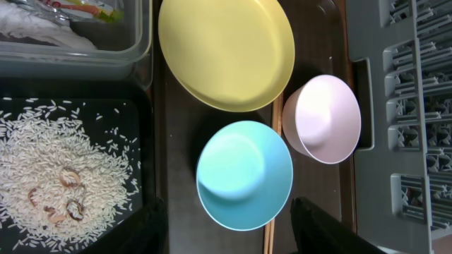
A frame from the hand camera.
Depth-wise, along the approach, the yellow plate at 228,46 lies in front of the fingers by 247 mm.
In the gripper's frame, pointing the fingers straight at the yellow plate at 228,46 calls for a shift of 1 mm right and 35 mm up.
